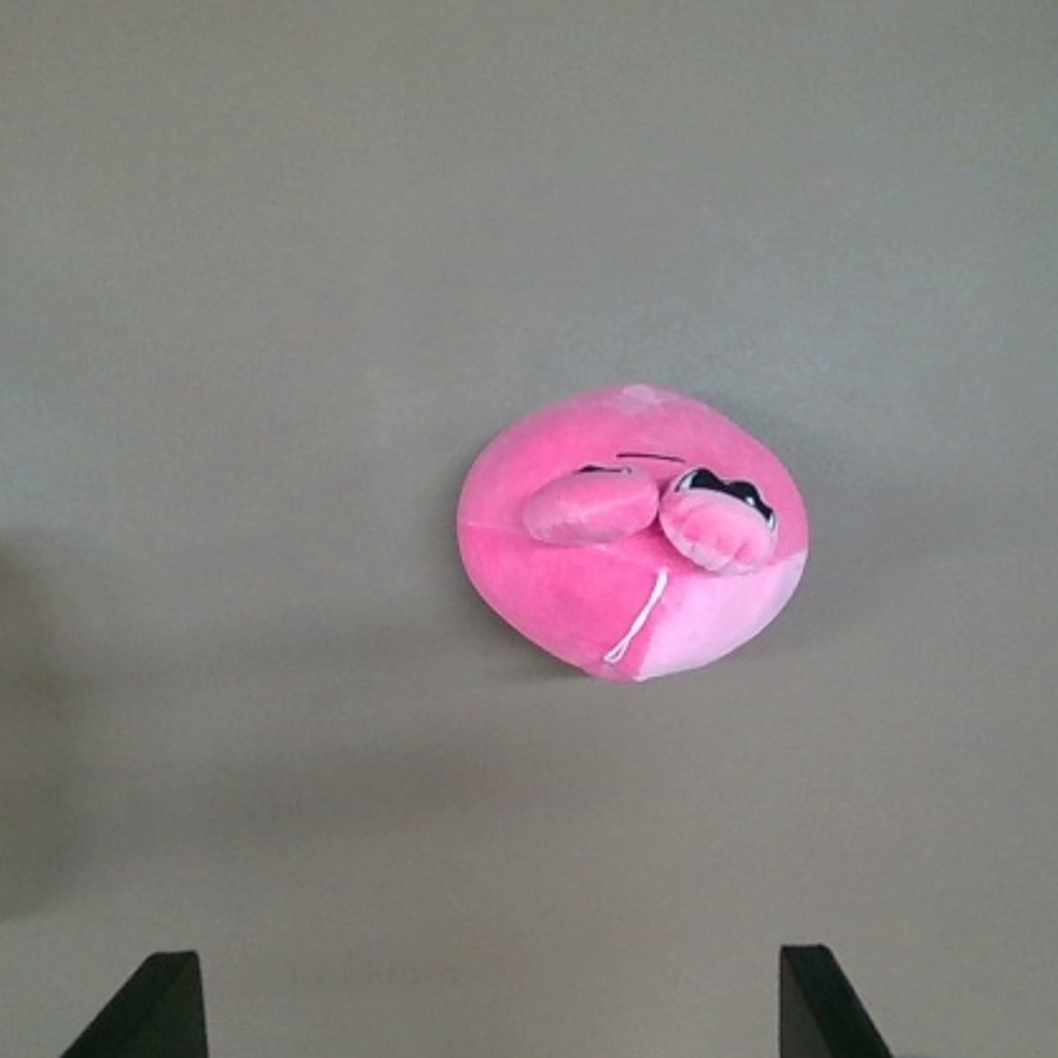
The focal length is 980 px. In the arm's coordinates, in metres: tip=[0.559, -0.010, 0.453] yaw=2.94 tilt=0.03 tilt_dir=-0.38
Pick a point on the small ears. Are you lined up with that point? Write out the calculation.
Small ears: at (589, 508)
Spot straight below the gripper: (552, 647)
Offset right in the image: about 0.019 m
Offset up in the image: about 0.074 m
Image right, in the arm's axes = (cos(yaw), sin(yaw)) = (cos(2.94), sin(2.94)) = (-0.980, 0.200)
Image up, in the arm's axes = (-sin(yaw), cos(yaw)) = (-0.200, -0.980)
Move = offset right * image right + offset up * image up = 0.019 * (-0.980, 0.200) + 0.074 * (-0.200, -0.980) = (-0.033, -0.069) m
New position = tip + move = (0.559, -0.010) + (-0.033, -0.069) = (0.526, -0.079) m
Length of the move = sqrt((-0.033)^2 + (-0.069)^2) = 0.076 m
Lined up (within 0.02 m)? 0.076 >= 0.02, so no
